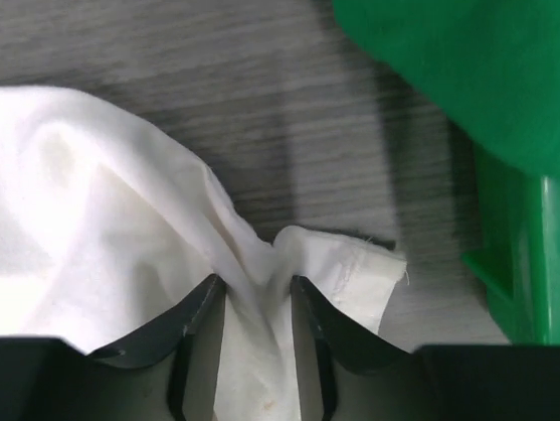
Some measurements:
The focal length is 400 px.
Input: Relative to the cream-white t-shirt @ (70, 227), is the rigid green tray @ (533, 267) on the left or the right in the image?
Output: right
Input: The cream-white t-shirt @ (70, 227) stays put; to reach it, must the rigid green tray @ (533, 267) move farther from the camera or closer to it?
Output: farther
